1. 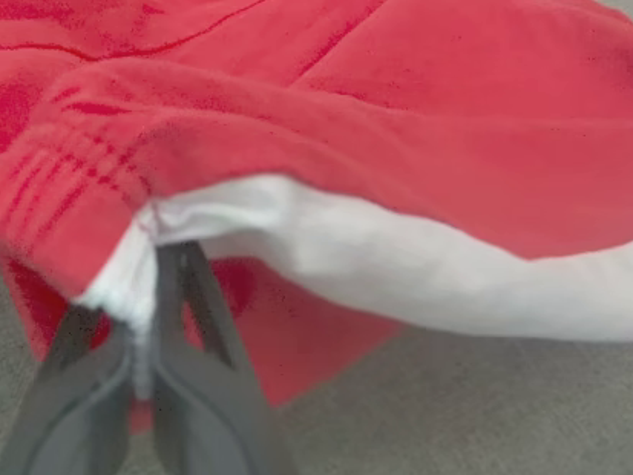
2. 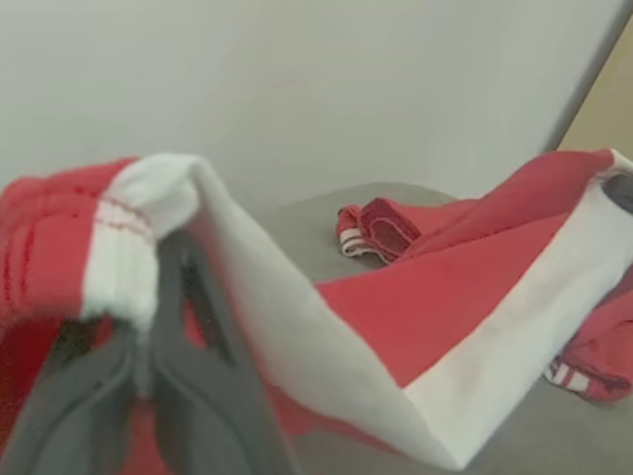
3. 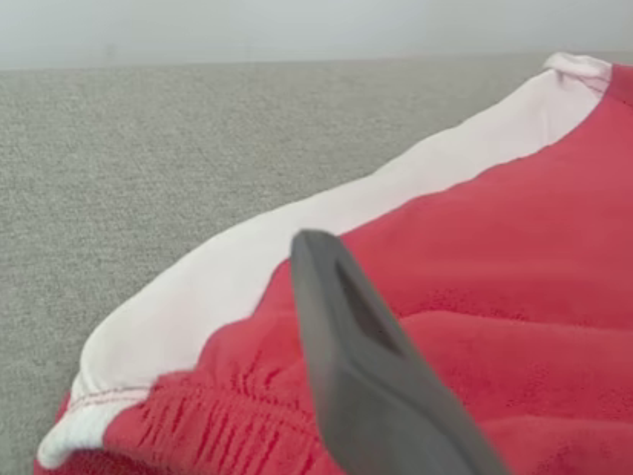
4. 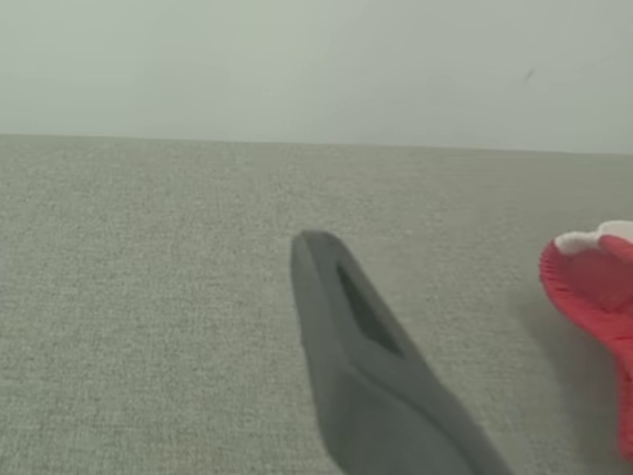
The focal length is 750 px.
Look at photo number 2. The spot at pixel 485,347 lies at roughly 22.2 cm from the camera.
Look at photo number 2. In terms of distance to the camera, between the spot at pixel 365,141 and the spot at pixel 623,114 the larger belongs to the spot at pixel 623,114.
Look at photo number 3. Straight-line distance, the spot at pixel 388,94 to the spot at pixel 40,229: 20.4 cm.
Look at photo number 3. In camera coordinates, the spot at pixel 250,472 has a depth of 13.8 cm.
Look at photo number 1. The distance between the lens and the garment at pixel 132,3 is 23.0 cm.
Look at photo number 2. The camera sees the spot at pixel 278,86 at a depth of 67.7 cm.
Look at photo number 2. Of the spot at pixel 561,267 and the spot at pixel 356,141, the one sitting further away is the spot at pixel 356,141.
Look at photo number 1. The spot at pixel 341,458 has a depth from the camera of 17.7 cm.
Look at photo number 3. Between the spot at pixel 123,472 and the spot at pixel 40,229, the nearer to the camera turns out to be the spot at pixel 123,472.
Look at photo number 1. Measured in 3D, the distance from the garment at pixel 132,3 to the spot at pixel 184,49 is 2.2 cm.
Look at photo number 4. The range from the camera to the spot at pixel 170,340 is 28.4 cm.
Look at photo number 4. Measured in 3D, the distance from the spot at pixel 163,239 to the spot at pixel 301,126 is 34.1 cm.
